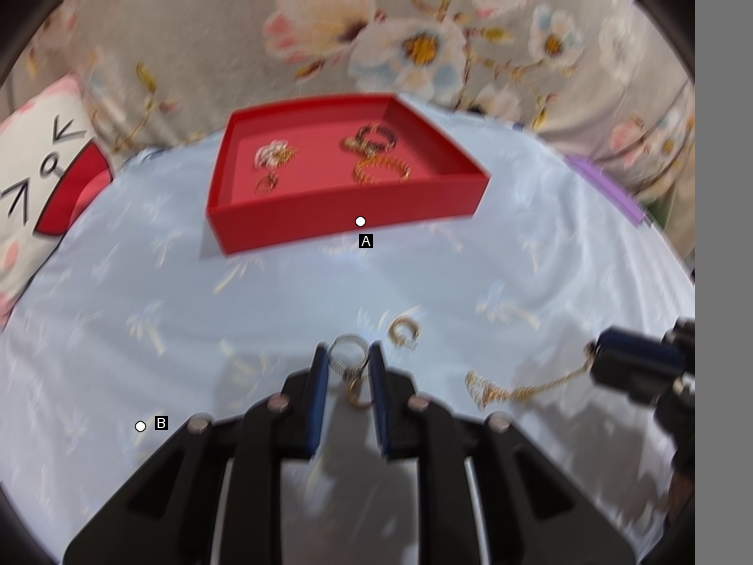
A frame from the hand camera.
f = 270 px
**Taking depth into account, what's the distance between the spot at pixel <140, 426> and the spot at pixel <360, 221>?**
Around 22.1 centimetres, point to point.

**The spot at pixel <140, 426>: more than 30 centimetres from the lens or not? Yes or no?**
No

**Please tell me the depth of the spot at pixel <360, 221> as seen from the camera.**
21.4 centimetres from the camera.

